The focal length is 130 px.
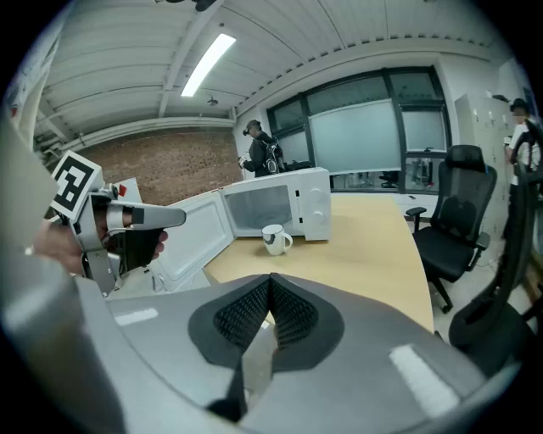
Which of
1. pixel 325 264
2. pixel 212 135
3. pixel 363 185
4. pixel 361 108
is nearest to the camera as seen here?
pixel 325 264

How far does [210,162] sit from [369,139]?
10.404 feet

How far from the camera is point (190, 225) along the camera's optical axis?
390mm

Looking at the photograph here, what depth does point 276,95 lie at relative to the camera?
76.92 inches

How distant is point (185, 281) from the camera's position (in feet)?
1.140

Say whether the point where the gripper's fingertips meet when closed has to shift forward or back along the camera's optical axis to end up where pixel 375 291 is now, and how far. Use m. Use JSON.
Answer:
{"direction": "forward", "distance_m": 0.110}

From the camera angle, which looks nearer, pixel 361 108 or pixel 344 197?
pixel 344 197

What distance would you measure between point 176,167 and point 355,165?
3.387 m

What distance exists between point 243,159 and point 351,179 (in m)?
1.936

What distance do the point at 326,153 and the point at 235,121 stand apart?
2.230 meters

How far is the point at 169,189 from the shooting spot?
83.63 inches

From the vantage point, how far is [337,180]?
7.530ft

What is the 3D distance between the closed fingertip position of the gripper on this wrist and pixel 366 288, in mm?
281

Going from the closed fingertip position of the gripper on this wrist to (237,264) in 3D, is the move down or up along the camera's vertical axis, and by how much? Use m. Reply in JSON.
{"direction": "down", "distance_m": 0.119}

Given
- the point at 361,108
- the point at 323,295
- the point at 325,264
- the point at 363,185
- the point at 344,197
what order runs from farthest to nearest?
the point at 363,185 > the point at 361,108 > the point at 344,197 > the point at 325,264 > the point at 323,295

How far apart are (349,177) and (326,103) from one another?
1.437 meters

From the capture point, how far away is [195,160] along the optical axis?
2.418 m

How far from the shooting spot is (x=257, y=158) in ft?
4.712

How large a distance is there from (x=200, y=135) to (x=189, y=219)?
298.3cm

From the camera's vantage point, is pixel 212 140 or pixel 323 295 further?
pixel 212 140

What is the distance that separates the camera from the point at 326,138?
2.018 m

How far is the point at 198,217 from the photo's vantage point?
42.3cm

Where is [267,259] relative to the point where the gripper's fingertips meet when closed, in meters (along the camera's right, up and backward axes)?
(-0.010, -0.099, -0.311)

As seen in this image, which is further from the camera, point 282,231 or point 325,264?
point 282,231

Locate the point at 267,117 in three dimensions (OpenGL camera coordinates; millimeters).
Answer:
(-114, 2196, -2485)

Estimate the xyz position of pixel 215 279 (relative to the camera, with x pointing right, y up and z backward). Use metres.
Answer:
(-0.181, -0.206, -0.364)

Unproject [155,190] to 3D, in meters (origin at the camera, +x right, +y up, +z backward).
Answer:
(-2.236, 0.467, -1.928)
